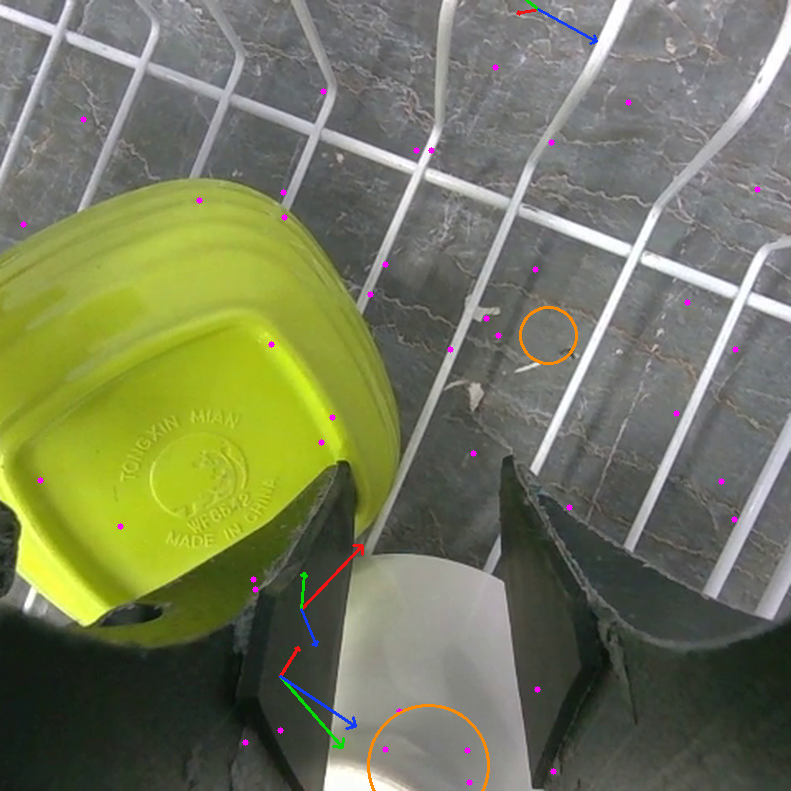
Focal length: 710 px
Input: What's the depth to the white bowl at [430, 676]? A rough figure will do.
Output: Approx. 15 cm
